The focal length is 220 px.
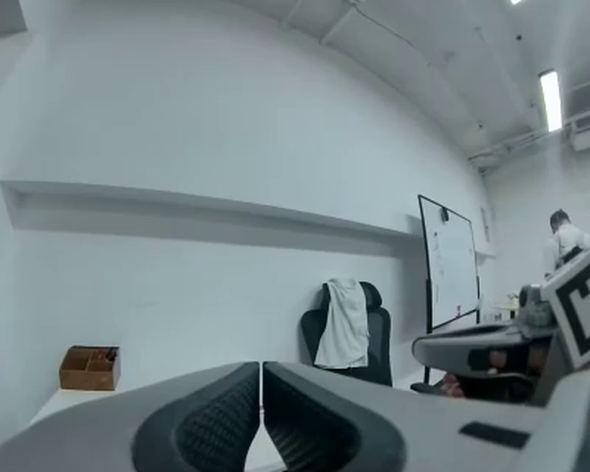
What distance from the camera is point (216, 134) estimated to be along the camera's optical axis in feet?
2.904

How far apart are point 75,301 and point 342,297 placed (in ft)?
3.952

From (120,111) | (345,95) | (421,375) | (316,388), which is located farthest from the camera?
(421,375)

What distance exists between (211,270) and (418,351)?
878 mm

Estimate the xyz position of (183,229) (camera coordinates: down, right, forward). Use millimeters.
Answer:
(-33, -480, 886)

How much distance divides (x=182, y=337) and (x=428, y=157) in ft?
8.241

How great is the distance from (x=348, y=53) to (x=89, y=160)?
2.077 metres

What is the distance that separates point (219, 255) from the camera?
0.952 meters

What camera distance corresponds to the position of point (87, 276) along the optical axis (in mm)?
628

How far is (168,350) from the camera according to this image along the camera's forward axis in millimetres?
748

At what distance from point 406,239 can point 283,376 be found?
1.956 metres

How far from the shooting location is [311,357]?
101.8 centimetres

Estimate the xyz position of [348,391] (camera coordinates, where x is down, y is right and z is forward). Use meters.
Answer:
(0.057, 0.022, 0.072)

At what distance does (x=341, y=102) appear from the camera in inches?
56.70

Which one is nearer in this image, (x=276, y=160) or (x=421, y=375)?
(x=276, y=160)

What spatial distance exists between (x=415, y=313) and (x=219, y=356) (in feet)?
5.286

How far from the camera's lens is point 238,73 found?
3.364 ft

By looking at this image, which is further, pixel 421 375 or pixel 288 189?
pixel 421 375

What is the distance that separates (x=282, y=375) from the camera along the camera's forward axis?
0.088m

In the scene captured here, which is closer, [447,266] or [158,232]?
[158,232]

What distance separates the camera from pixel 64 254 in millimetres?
587

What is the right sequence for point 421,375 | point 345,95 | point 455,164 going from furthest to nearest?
1. point 455,164
2. point 421,375
3. point 345,95

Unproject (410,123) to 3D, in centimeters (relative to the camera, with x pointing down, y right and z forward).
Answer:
(-111.0, 116.7, 203.1)
